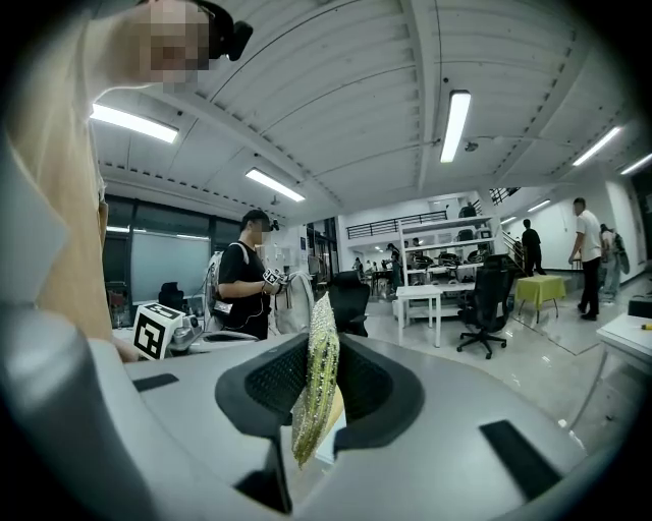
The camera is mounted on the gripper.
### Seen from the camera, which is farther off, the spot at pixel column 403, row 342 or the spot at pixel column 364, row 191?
spot at pixel column 364, row 191

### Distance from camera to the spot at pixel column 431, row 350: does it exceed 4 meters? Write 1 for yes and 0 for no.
0

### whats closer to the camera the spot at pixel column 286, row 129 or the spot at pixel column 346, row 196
spot at pixel column 286, row 129

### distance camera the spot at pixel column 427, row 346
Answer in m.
1.83

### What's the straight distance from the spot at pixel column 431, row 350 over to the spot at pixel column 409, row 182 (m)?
3.46

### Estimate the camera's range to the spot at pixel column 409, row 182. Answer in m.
3.19

